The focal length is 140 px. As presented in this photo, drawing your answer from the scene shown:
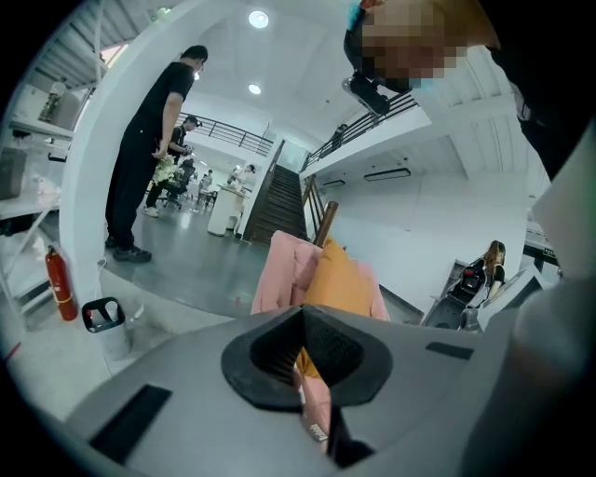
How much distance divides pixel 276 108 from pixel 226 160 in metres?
3.04

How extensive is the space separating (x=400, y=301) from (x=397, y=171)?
2.39 m

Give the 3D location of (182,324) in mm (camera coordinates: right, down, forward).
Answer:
(-691, 515, 615)

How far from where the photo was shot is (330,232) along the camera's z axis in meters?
4.82

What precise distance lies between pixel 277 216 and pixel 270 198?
696 millimetres

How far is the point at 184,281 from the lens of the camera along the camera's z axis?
0.80 meters

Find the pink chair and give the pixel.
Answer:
(281, 275)

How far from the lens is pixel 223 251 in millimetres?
1585

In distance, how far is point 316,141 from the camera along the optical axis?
594.8 cm

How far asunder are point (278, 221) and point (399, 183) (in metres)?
2.94

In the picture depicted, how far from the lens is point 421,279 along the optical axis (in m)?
1.90

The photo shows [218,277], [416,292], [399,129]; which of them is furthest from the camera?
[416,292]

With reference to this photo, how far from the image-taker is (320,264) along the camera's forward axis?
1.764 feet

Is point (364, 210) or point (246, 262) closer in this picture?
point (246, 262)

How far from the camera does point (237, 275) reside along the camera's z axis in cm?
120.7

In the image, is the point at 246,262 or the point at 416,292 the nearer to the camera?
the point at 246,262

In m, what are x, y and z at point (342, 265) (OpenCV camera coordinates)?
(0.167, 0.106, 0.533)

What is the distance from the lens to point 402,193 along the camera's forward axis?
2.61 meters
